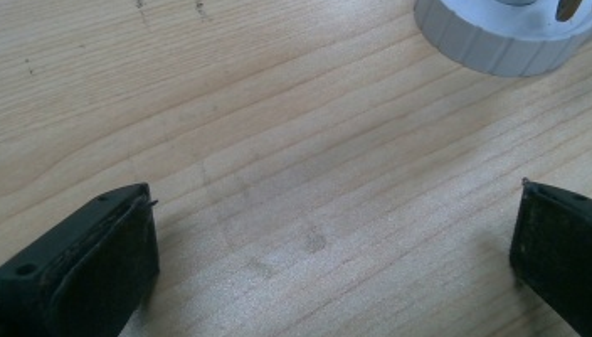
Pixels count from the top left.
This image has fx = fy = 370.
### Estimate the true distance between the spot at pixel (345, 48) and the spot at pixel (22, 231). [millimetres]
That's roughly 114 mm.

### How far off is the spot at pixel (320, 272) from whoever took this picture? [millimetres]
Close to 93 mm.

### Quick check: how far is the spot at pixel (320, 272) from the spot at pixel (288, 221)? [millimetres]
Somewhere around 16 mm.

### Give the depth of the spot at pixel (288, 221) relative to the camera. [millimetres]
99 mm.

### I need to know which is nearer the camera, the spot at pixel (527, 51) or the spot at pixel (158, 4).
It looks like the spot at pixel (527, 51) is nearer.

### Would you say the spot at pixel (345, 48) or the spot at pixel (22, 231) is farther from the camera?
The spot at pixel (345, 48), it's more distant.

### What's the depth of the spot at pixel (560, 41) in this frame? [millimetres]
It's about 113 mm away.

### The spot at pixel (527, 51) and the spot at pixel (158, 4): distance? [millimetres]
Best guess: 131 mm.

